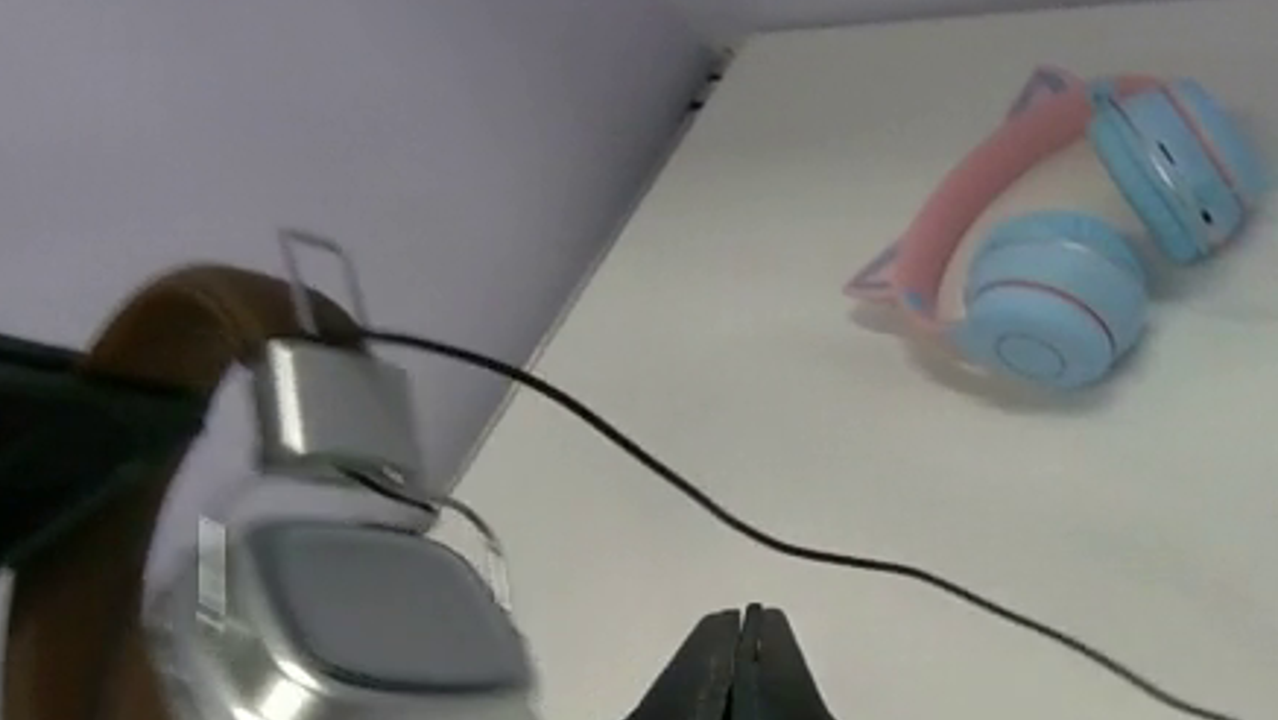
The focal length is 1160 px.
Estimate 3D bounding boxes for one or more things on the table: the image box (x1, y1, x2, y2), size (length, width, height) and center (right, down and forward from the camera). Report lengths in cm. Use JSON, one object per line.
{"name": "pink and blue headphones", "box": [845, 70, 1266, 389], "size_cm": [18.3, 16.0, 7.6], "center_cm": [19.5, -7.0, 55.3]}

